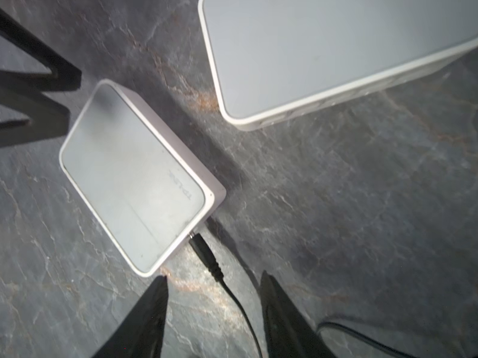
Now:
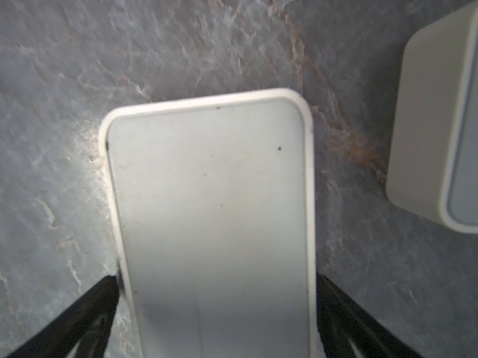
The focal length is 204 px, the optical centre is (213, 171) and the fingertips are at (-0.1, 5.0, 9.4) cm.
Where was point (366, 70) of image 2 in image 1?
[195, 55]
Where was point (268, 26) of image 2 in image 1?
[141, 57]
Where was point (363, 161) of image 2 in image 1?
[212, 108]
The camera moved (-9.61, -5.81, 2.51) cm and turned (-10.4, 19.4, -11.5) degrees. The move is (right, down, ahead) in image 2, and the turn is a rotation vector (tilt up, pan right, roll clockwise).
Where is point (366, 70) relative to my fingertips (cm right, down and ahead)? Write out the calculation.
In image 1: (195, 55)
Lens distortion: small
Corrected for the turn = (195, 55) rotated by (10.4, -19.4, 11.5) degrees = (147, -22)
Shift in x = 147 − 366 = -219 px
Pixels from centre = 147 − 213 = -66 px
Depth = (focal length × move right − pixels from centre × move ahead) / shift = (204 × (-9.61) − (-66) × 2.51) / (-219) = (-1960.44 − (-165.66)) / (-219) = -1794.78 / (-219) = 8.2 cm
Right of the camera ≈ 6.1 cm
Down from the camera ≈ -3.8 cm
Offset = (right, down, depth) − fingertips = (6.1, -3.8, 8.2) − (-0.1, 5.0, 9.4) = (6.2, -8.8, -1.2) cm
Between the fingers? no
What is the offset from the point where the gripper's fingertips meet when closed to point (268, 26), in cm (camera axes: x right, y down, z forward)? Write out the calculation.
In image 1: (141, 57)
Lens distortion: small
Corrected for the turn = (141, 57) rotated by (10.4, -19.4, 11.5) degrees = (69, -56)
Shift in x = 69 − 268 = -199 px
Pixels from centre = 69 − 213 = -144 px
Depth = (focal length × move right − pixels from centre × move ahead) / shift = (204 × (-9.61) − (-144) × 2.51) / (-199) = (-1960.44 − (-361.44)) / (-199) = -1599 / (-199) = 8.0 cm
Right of the camera ≈ 2.2 cm
Down from the camera ≈ -5.4 cm
Offset = (right, down, depth) − fingertips = (2.2, -5.4, 8.0) − (-0.1, 5.0, 9.4) = (2.3, -10.4, -1.4) cm
Between the fingers? no
